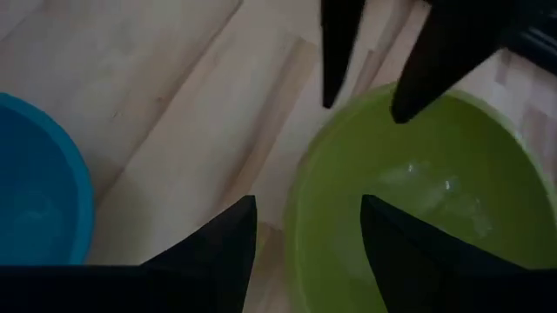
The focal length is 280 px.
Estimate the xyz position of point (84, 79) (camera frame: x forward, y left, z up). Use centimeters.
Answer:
(23.1, 16.1, 6.4)

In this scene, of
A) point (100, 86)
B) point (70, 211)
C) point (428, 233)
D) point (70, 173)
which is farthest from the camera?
point (100, 86)

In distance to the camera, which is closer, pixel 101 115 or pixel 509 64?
pixel 101 115

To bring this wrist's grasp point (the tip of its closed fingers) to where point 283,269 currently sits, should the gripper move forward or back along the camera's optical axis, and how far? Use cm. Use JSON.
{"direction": "forward", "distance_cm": 10.9}

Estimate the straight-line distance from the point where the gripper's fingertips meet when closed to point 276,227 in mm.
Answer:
124

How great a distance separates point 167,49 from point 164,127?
7.5 cm

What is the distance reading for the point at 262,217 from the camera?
8.92 inches

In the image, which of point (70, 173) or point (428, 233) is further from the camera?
point (70, 173)

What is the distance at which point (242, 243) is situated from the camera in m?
0.086

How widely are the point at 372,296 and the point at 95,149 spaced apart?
242 mm

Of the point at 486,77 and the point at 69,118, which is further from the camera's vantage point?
the point at 486,77

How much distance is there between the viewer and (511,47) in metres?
0.332

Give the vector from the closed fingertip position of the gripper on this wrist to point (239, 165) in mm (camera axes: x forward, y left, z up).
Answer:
(126, 44, 12)

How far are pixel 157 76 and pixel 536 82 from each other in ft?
1.361

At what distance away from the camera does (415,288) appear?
0.230 ft

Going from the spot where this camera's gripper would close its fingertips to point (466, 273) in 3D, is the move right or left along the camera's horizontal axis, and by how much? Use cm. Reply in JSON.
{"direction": "right", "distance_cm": 2.6}

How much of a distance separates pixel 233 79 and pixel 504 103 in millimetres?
294

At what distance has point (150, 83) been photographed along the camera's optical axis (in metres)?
0.240

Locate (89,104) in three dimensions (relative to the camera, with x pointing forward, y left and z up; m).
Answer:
(0.226, 0.153, 0.043)

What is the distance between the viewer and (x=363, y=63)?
288 mm

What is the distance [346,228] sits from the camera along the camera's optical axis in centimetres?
22.8

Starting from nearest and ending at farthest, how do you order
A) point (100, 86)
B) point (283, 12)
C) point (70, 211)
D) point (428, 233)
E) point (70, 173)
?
point (428, 233) < point (70, 173) < point (70, 211) < point (100, 86) < point (283, 12)

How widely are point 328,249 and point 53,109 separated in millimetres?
240

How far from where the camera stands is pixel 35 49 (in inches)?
9.05

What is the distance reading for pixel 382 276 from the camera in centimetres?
8.8

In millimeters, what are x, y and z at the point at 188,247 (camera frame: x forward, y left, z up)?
(65, 21, -21)

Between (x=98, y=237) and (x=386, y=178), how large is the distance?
22.7 cm
